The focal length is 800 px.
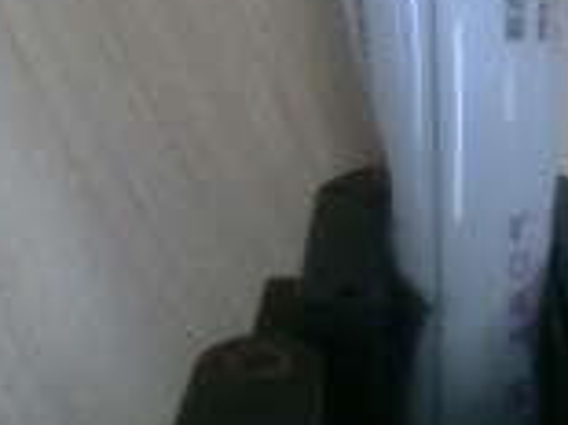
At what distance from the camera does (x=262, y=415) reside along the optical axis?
0.07 meters

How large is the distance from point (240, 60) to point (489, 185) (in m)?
0.04

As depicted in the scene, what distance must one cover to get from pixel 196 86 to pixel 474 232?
0.159 feet

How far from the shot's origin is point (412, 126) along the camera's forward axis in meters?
0.07

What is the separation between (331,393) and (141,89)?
54 mm

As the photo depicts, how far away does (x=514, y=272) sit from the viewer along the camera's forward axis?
79 mm

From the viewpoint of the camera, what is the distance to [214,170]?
0.11m

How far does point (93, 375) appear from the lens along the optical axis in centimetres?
12.1

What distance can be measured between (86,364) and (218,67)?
4.8 cm

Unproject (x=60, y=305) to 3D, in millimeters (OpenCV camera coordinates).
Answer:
(-31, 13, 118)

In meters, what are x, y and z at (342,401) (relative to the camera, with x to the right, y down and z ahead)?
(0.006, 0.018, 0.076)

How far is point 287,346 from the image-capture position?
73 millimetres

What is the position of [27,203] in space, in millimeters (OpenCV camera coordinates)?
(-35, -1, 115)

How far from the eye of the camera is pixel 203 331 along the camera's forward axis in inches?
4.72

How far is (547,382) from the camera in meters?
0.08

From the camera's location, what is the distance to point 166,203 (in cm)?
11.4
